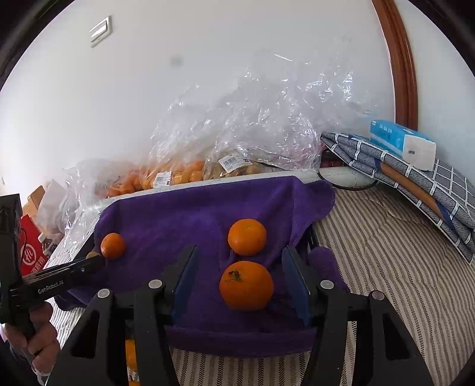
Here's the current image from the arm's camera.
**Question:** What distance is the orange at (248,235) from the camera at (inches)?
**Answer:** 7.0 in

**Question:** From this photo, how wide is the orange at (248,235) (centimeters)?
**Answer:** 3.9 cm

